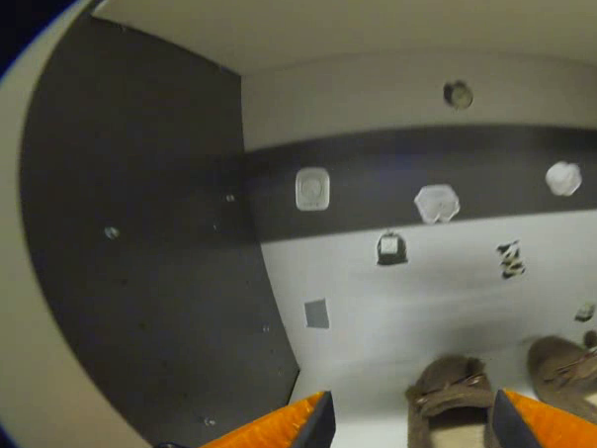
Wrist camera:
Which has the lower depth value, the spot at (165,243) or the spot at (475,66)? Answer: The spot at (165,243) is closer to the camera.
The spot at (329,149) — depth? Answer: 34 cm, roughly.
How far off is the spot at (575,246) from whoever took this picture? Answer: That's 27 cm.
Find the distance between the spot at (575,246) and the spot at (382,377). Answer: I get 32 cm.
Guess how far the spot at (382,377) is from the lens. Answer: I'd say 35 cm.
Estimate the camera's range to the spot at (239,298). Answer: Looks like 30 cm.
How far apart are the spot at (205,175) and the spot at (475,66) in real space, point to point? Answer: About 31 cm.
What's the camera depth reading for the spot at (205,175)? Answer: Roughly 28 cm.
